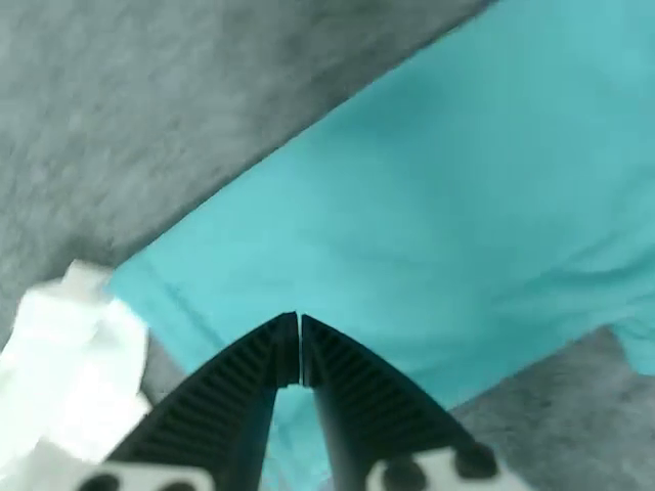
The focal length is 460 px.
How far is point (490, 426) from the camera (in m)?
0.233
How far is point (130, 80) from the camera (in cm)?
21.3
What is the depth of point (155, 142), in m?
0.218
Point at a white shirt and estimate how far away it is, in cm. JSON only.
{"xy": [62, 358], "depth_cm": 20.7}
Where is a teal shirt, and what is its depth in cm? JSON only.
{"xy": [461, 185], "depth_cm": 21.0}
